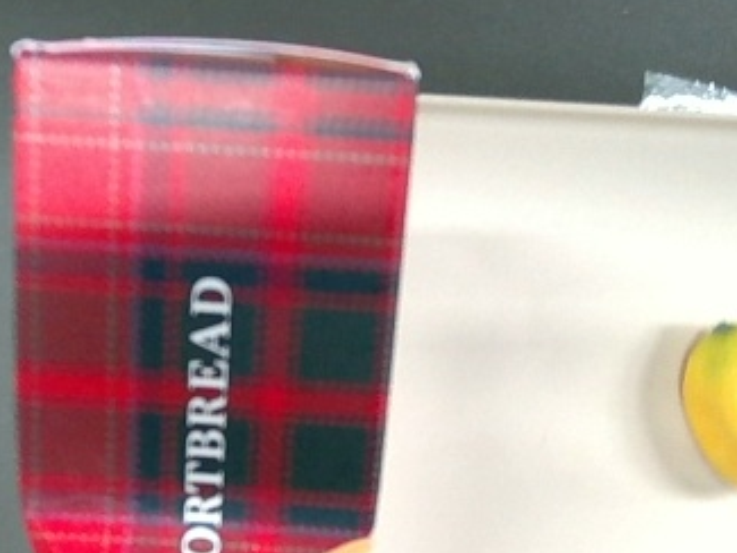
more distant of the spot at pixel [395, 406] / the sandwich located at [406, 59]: No sandwich in view
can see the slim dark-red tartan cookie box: True
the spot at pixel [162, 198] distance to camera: 3 inches
